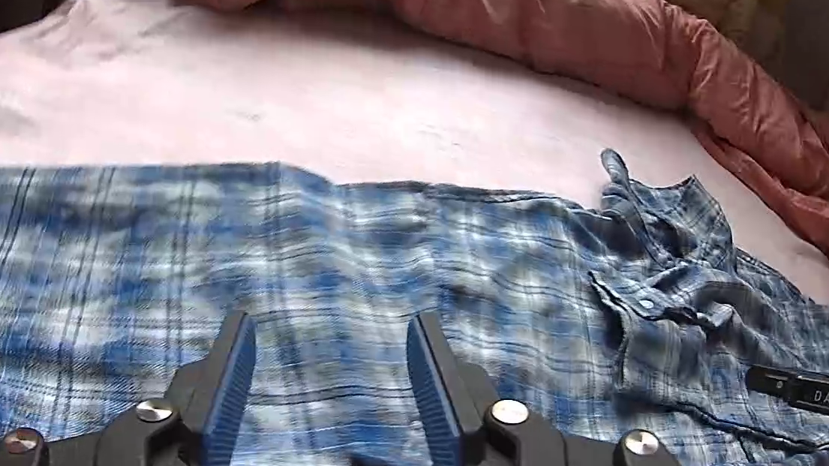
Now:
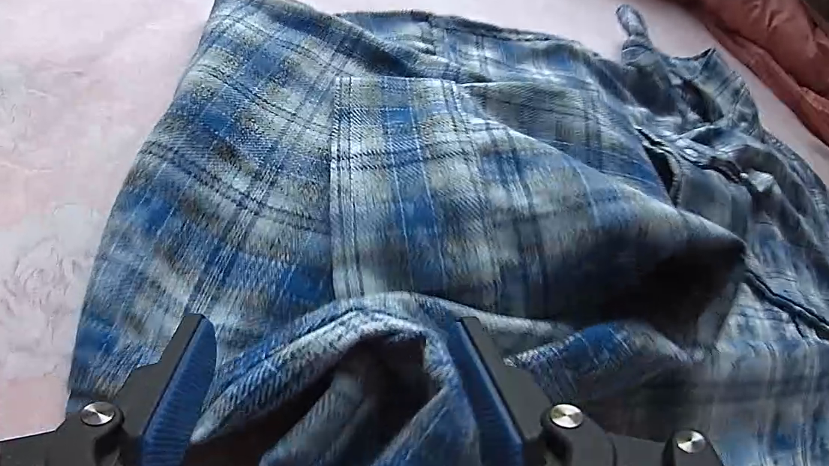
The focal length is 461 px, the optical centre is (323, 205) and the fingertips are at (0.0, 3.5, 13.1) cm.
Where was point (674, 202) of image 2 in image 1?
[622, 354]
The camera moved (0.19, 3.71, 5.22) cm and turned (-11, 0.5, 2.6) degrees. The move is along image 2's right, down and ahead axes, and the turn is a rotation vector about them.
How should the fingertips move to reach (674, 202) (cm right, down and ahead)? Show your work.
In image 1: (622, 354)
Lens distortion: too large to triangulate
Depth ≈ 18.3 cm
Right of the camera ≈ 17.7 cm
Down from the camera ≈ -0.2 cm
Offset = (right, down, depth) - fingertips = (17.7, -0.2, 18.3) - (0.0, 3.5, 13.1) = (17.7, -3.7, 5.2) cm
Would the fingertips close on that exact spot? no
